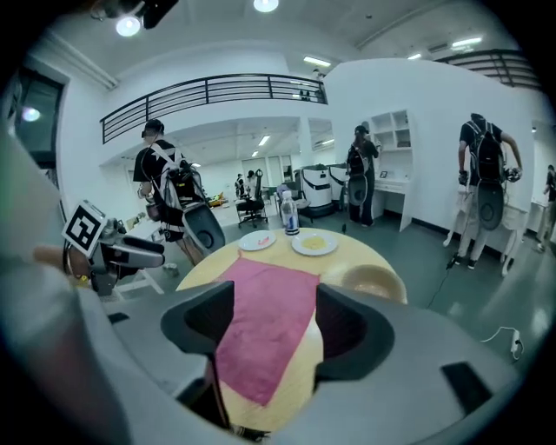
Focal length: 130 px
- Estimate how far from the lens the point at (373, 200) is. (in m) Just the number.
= 2.080
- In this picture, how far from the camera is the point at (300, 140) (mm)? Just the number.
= 3008
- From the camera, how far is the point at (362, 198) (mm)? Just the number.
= 1844
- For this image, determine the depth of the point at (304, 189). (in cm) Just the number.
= 258.2
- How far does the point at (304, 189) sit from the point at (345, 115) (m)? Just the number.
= 2.058
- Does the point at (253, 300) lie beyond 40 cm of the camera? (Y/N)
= N.
